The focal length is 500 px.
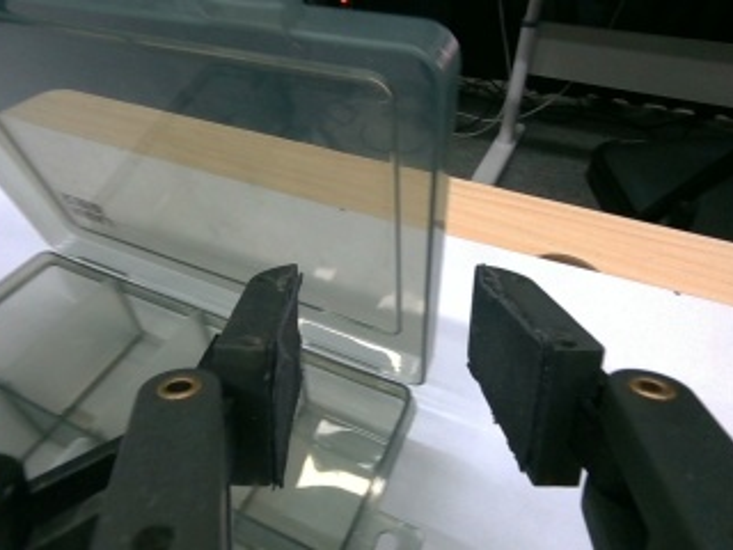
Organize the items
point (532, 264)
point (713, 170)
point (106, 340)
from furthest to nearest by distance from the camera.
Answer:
point (713, 170) > point (532, 264) > point (106, 340)

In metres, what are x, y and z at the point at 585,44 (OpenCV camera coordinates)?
(0.601, -0.635, 1.391)

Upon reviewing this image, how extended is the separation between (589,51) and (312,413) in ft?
4.93

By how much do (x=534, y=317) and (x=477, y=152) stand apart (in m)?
1.62

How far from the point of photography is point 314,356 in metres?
0.20

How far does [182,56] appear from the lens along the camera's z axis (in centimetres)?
12.0

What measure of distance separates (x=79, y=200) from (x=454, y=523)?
8.23 inches

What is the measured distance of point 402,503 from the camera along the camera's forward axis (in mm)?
195

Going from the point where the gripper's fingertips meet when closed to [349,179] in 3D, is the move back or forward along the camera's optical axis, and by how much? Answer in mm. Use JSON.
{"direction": "forward", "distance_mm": 20}

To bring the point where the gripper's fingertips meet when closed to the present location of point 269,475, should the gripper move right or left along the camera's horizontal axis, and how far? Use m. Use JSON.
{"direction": "left", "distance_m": 0.020}

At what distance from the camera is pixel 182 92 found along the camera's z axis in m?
0.13

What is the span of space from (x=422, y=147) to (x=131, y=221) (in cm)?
15.2

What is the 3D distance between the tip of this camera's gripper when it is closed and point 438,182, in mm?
34

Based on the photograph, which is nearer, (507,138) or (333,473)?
(333,473)

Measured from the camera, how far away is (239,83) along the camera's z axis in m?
0.12

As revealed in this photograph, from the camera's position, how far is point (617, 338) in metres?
0.25

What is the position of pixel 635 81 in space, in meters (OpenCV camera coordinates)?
(0.748, -0.539, 1.412)

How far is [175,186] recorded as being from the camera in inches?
6.92

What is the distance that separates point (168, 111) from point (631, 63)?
1558 millimetres

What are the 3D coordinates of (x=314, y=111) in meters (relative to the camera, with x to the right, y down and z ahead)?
(-0.012, -0.039, 0.117)

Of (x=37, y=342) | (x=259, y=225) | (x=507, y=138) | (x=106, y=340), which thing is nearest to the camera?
(x=259, y=225)

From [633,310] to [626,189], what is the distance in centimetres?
56.1

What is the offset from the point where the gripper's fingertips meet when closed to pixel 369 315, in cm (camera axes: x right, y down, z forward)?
(-0.3, 0.7, 7.2)

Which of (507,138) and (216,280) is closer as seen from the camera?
(216,280)

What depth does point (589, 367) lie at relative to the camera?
0.07 meters

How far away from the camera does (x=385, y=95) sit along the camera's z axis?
10.5 centimetres

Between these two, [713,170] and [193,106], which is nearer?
[193,106]
